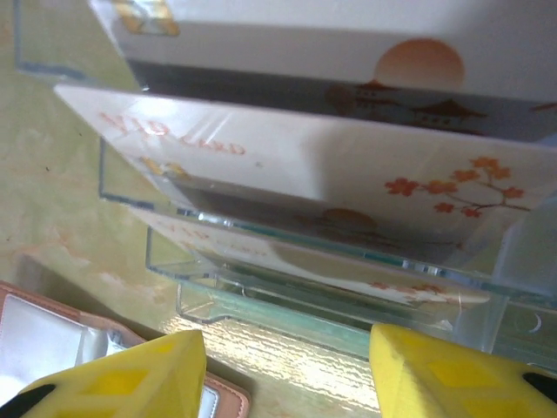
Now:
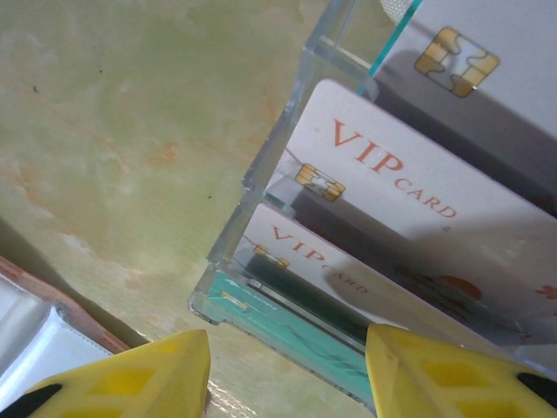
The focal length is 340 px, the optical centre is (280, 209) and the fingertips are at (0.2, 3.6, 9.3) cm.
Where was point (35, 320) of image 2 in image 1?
[100, 348]
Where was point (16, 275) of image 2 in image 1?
[76, 315]
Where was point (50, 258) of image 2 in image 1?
[97, 295]
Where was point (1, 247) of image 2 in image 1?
[62, 296]
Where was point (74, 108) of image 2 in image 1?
[74, 171]
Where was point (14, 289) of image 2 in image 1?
[77, 327]
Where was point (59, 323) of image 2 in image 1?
[114, 346]
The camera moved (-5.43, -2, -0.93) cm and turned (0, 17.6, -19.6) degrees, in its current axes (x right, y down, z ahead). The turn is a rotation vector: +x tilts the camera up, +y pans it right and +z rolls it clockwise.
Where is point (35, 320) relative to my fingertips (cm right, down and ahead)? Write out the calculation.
In image 1: (100, 348)
Lens distortion: small
Corrected for the turn = (100, 348) rotated by (0, -17.6, 19.6) degrees = (-117, 279)
Disparity in x = -117 - 35 = -152 px
Pixels from centre = -117 - 280 = -397 px
Depth = (focal length · move right - pixels from centre · move ahead) / disparity = (340 · (-5.43) - (-397) · (-0.93)) / (-152) = (-1846.2 - 369.21) / (-152) = -2215.41 / (-152) = 14.6 cm
Right of the camera ≈ -10.7 cm
Down from the camera ≈ 4.8 cm
From the fingertips = (right, down, depth) - fingertips = (-10.7, 4.8, 14.6) - (0.2, 3.6, 9.3) = (-10.9, 1.2, 5.3) cm
Is that point where the fingertips would close? no
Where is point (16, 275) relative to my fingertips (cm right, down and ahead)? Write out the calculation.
In image 1: (76, 315)
Lens distortion: small
Corrected for the turn = (76, 315) rotated by (0, -17.6, 19.6) degrees = (-139, 229)
Disparity in x = -139 - 16 = -155 px
Pixels from centre = -139 - 280 = -419 px
Depth = (focal length · move right - pixels from centre · move ahead) / disparity = (340 · (-5.43) - (-419) · (-0.93)) / (-155) = (-1846.2 - 389.67) / (-155) = -2235.87 / (-155) = 14.4 cm
Right of the camera ≈ -11.3 cm
Down from the camera ≈ 2.9 cm
From the fingertips = (right, down, depth) - fingertips = (-11.3, 2.9, 14.4) - (0.2, 3.6, 9.3) = (-11.5, -0.7, 5.1) cm
Is that point where the fingertips would close? no
